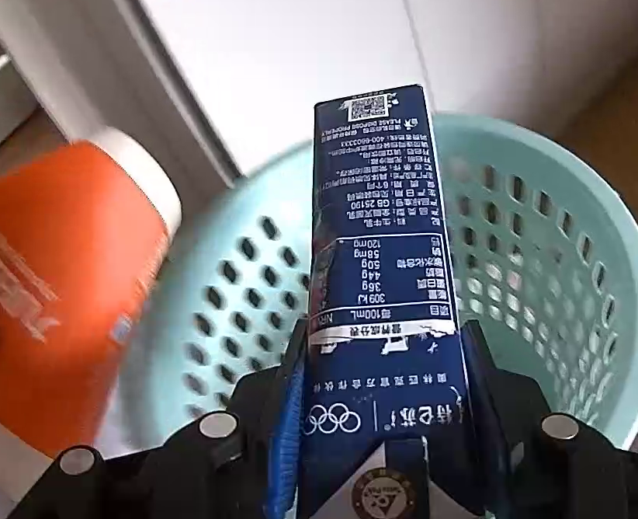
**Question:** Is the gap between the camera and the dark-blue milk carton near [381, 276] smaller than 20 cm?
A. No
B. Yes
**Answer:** B. Yes

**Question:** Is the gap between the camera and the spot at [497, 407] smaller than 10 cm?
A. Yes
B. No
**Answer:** A. Yes

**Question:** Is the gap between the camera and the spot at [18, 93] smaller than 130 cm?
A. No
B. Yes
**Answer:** A. No

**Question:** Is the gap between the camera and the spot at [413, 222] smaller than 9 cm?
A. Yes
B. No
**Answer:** B. No

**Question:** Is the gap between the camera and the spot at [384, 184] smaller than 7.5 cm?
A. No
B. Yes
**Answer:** A. No

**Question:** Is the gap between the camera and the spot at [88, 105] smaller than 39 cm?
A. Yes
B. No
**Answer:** B. No

